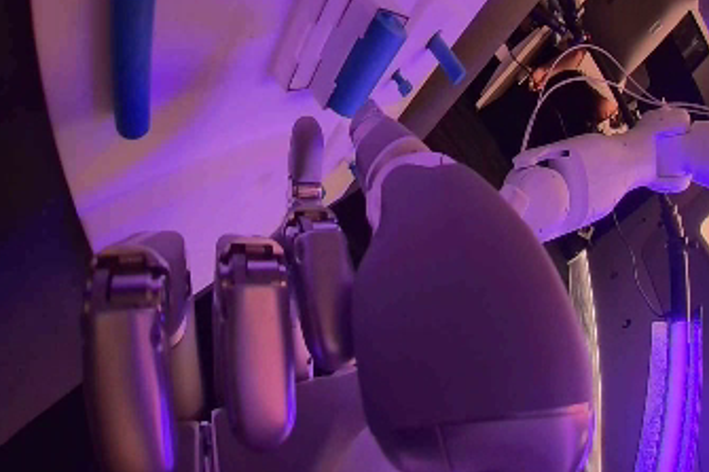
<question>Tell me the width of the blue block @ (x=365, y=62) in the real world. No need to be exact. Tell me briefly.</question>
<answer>2cm or so.</answer>
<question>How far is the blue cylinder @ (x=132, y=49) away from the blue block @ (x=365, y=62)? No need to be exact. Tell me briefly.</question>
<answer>About 12cm, straight-line.</answer>
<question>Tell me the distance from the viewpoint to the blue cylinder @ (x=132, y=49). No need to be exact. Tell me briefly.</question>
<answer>6cm, roughly.</answer>
